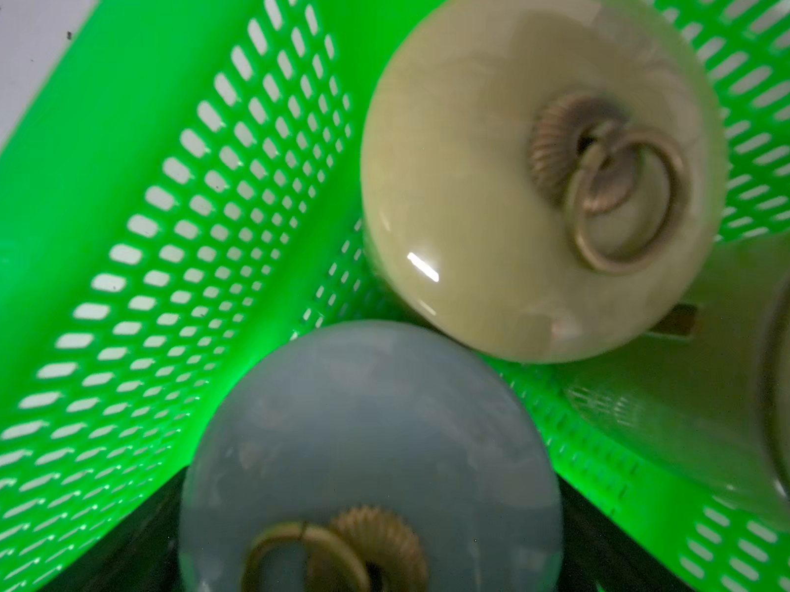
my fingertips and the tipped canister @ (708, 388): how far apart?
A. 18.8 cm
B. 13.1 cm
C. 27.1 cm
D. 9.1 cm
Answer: D
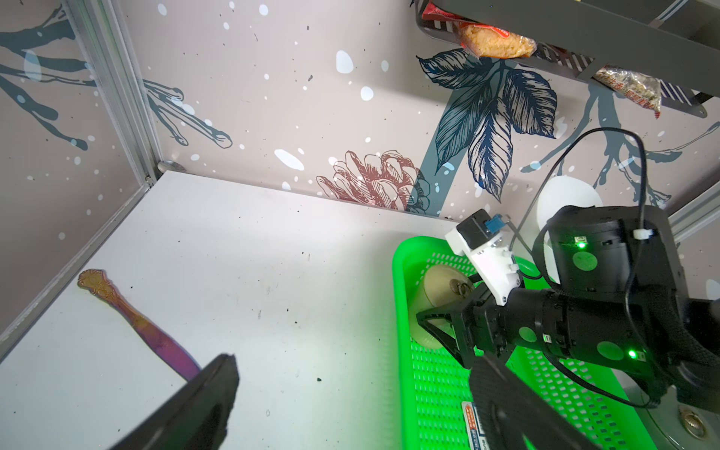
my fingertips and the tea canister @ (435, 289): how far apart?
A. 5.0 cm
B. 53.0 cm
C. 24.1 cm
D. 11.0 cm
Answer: C
